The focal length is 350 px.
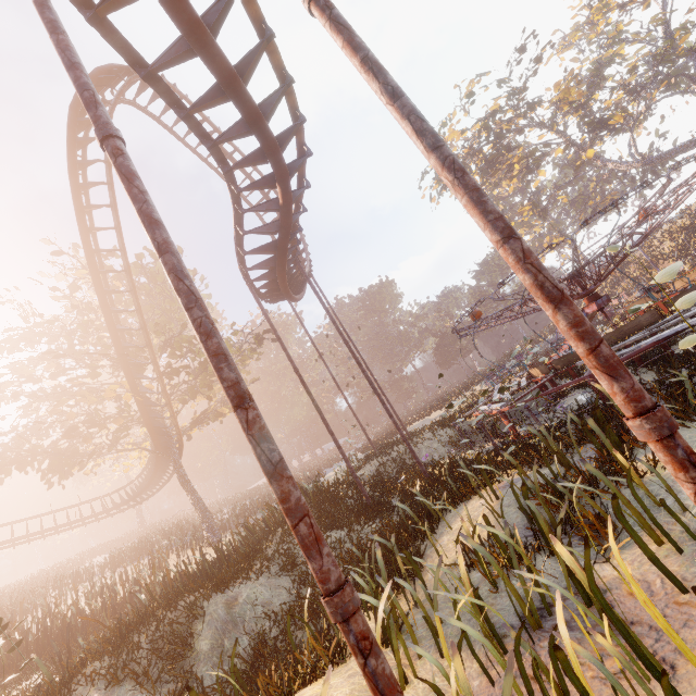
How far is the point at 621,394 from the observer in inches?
78.8

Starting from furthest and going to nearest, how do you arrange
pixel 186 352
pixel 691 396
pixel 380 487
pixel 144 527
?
pixel 144 527 > pixel 186 352 > pixel 380 487 > pixel 691 396

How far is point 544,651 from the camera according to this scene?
3.17m

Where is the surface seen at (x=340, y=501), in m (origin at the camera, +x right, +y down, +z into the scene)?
(-0.25, 5.35, 12.09)

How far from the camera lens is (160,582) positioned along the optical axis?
1097 cm

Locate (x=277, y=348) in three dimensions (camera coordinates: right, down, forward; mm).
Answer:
(-14991, 116, 74375)

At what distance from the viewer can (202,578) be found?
1152 centimetres

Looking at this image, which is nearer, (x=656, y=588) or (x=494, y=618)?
(x=656, y=588)

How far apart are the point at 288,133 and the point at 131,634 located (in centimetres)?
1197

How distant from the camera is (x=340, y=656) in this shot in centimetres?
436

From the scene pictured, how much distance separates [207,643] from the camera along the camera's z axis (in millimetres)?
7066

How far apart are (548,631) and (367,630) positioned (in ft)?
8.18

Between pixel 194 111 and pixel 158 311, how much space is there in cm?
1915

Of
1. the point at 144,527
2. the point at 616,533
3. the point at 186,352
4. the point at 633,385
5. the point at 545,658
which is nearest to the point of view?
the point at 633,385

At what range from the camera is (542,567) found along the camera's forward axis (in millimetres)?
4023

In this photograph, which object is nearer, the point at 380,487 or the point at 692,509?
the point at 692,509

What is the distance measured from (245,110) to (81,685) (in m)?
11.4

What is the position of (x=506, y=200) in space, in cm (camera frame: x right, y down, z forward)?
(2855, -2658, 6278)

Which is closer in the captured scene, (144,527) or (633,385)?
(633,385)

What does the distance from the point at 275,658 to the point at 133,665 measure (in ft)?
11.9

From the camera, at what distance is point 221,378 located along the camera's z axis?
2.41 m

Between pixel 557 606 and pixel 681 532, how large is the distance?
8.78 ft

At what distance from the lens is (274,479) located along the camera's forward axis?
7.31 feet
